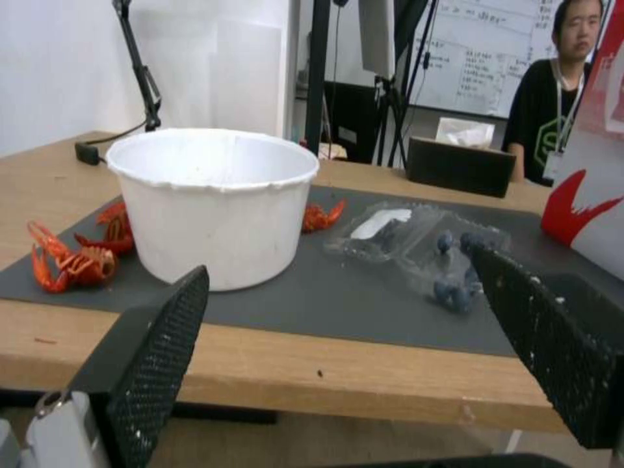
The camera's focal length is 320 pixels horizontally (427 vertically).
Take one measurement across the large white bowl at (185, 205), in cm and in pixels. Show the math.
Physical size ≈ 17.8 cm
Edges: (123, 197), (301, 221)
Size in pixels = √((301 - 123)² + (221 - 197)²) = 180 px
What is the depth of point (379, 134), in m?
2.655
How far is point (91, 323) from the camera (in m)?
0.272
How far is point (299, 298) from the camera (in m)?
0.330
